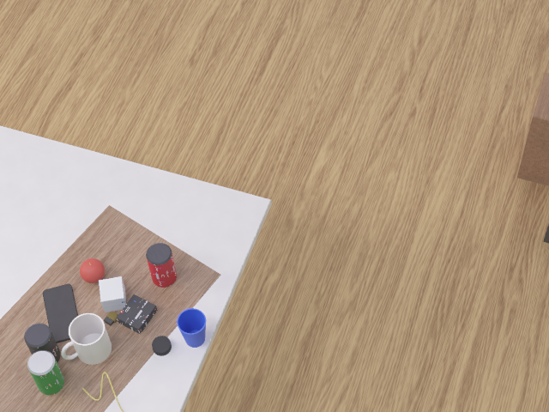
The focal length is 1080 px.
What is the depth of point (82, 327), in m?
2.709
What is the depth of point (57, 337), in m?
2.743
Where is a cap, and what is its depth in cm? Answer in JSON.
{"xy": [161, 345], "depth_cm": 270.8}
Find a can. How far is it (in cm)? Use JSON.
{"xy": [45, 372], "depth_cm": 256.7}
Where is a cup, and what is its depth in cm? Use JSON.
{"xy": [192, 326], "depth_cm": 273.3}
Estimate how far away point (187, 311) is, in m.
2.680
